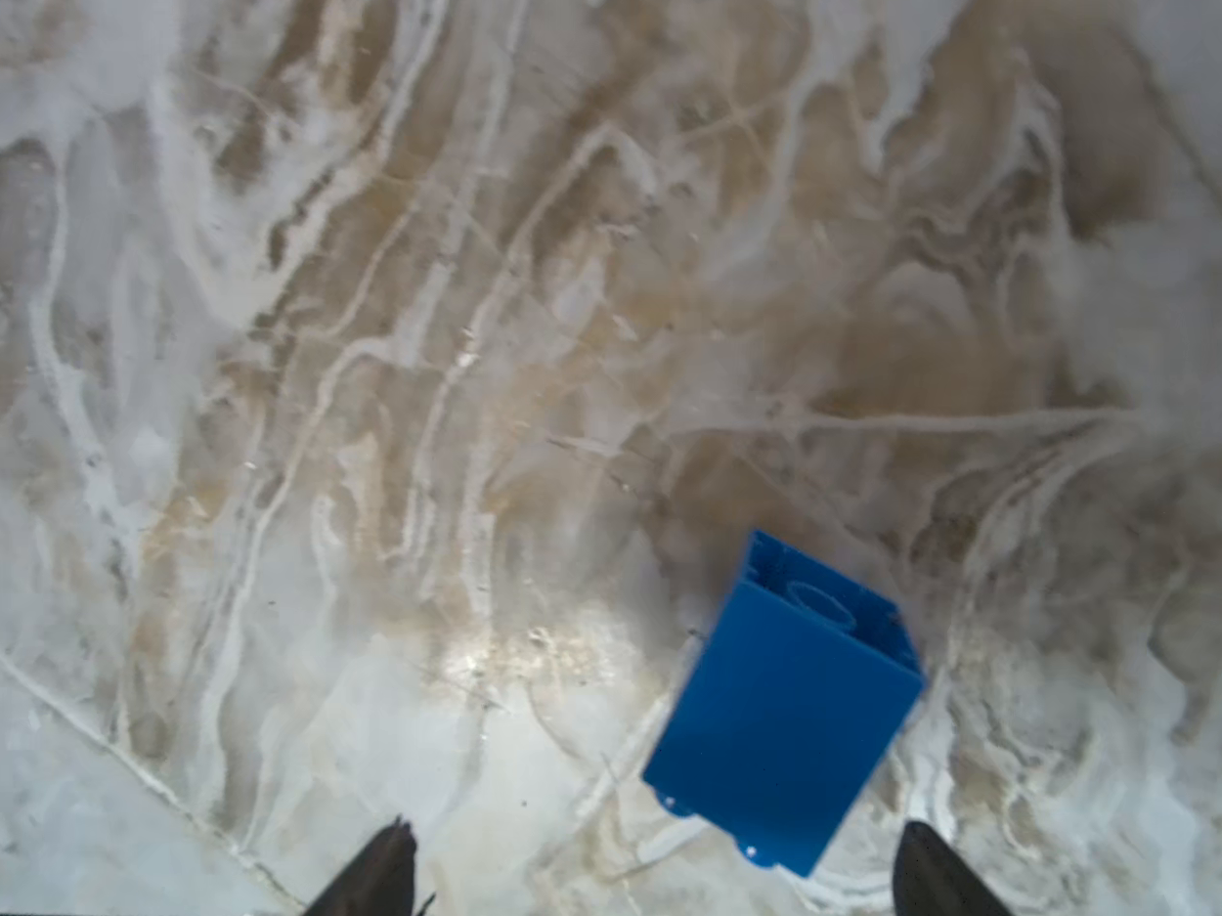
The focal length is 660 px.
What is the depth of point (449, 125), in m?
0.130
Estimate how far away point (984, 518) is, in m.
0.120
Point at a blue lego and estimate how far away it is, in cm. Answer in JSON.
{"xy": [803, 689], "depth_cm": 10.2}
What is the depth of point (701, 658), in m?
0.105
